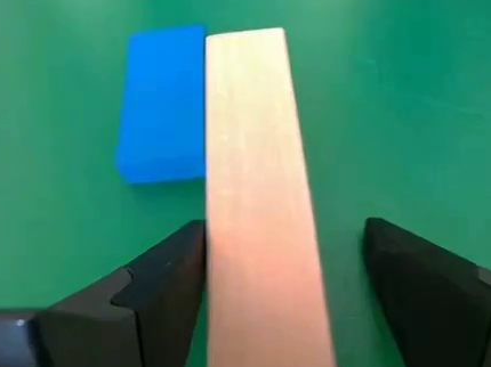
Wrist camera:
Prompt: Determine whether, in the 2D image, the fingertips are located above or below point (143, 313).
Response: above

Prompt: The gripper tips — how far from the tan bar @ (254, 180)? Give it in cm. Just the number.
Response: 2.0

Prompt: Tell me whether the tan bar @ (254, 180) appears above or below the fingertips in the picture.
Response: above

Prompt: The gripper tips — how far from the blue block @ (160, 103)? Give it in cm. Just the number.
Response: 5.9

